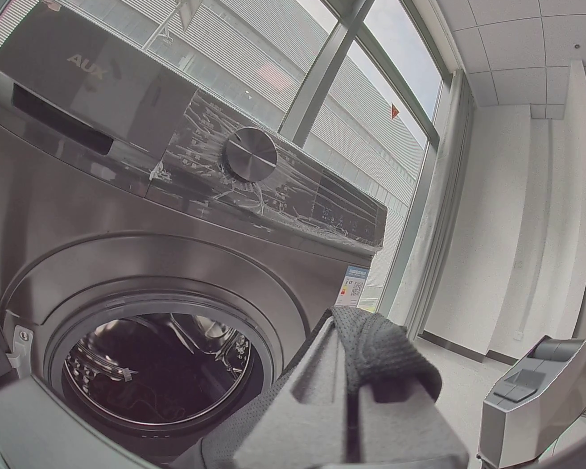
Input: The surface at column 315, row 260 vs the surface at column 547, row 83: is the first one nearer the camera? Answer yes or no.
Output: Yes
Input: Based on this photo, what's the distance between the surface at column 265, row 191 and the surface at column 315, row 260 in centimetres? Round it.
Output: 13 cm
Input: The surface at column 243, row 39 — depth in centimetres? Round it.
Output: 86 cm
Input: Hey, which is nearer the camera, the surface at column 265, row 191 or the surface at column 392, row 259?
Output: The surface at column 265, row 191
